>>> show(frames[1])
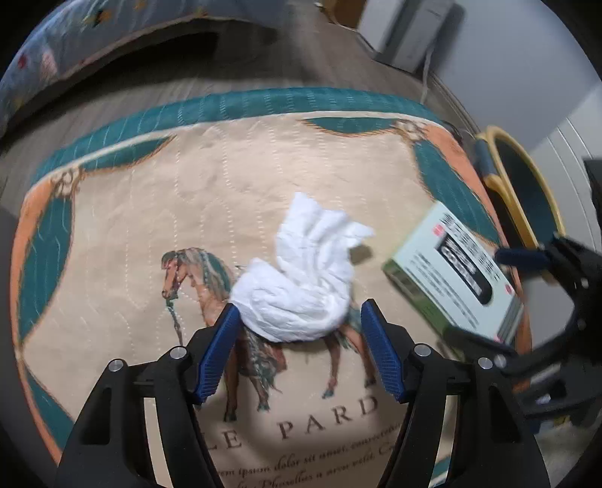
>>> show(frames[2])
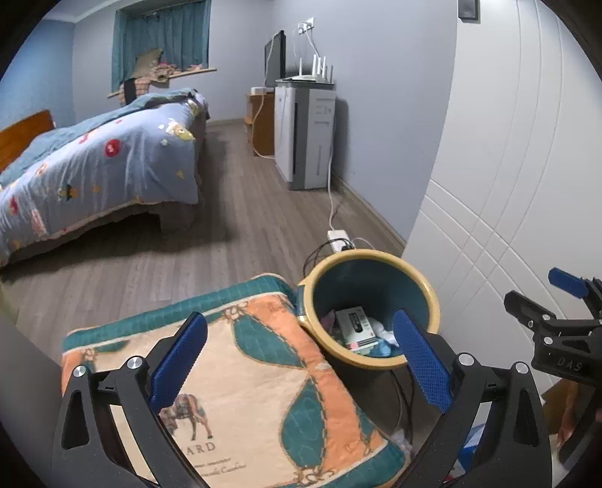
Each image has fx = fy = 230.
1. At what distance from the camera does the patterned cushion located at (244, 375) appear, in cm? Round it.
30 centimeters
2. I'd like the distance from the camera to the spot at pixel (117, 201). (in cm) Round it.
70 centimeters
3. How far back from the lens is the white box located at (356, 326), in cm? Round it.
51 centimeters
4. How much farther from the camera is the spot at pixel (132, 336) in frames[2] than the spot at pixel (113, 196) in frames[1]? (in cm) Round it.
19 centimeters
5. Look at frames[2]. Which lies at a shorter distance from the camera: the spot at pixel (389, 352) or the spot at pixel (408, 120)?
the spot at pixel (389, 352)
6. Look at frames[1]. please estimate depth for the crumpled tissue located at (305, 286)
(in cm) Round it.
12 centimeters
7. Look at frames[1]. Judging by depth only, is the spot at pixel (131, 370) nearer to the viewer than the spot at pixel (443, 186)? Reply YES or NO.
YES
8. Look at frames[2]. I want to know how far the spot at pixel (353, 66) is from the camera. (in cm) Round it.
83 centimeters
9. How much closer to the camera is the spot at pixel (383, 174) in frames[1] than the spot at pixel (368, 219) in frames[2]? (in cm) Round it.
85 centimeters
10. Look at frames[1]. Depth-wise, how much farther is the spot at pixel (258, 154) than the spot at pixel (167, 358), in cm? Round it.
9 centimeters
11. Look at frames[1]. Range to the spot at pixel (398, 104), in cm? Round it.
19 centimeters
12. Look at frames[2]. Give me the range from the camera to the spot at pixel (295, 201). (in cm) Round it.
116 centimeters
